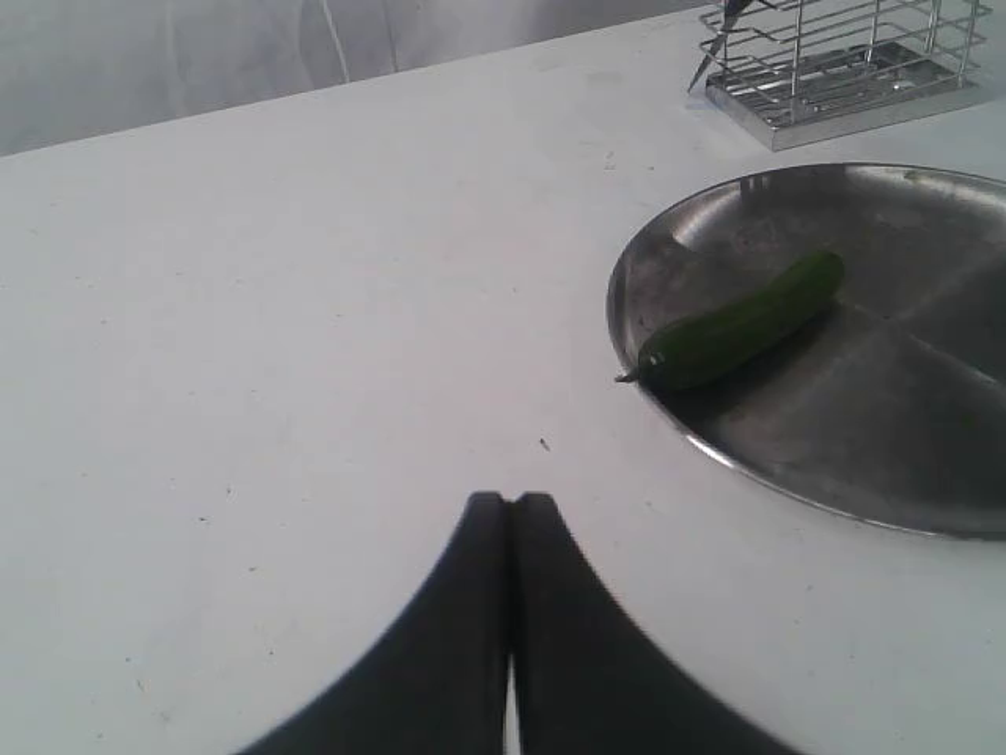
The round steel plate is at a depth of 308 mm.
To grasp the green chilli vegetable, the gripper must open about 27 mm.
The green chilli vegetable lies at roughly 329 mm from the camera.
